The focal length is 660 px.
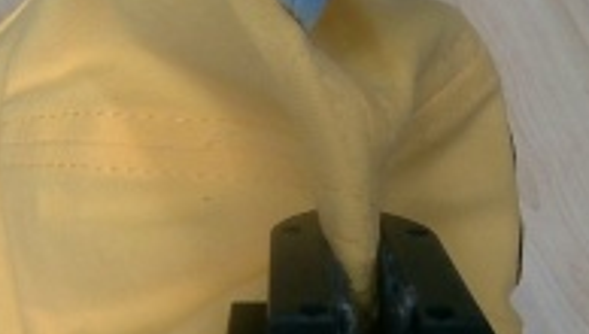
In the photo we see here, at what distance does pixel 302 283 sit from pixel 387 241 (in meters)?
0.020

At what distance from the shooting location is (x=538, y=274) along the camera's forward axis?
11.04 inches

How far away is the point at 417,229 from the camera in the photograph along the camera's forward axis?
0.106m

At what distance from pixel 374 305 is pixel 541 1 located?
241 millimetres

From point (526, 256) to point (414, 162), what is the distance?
0.157 m

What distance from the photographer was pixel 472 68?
0.510ft

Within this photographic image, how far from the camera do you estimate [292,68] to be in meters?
0.098

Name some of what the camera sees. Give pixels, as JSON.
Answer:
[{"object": "yellow hat", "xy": [141, 162]}]

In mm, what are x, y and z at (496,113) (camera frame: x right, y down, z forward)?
(49, -12, 163)

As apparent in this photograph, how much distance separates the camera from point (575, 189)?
29.0 centimetres

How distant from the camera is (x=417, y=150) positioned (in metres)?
0.147

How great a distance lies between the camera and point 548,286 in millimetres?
281

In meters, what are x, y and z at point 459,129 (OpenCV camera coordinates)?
(0.038, -0.008, 0.155)

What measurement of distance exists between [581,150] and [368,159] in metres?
0.225

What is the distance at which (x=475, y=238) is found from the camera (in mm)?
154
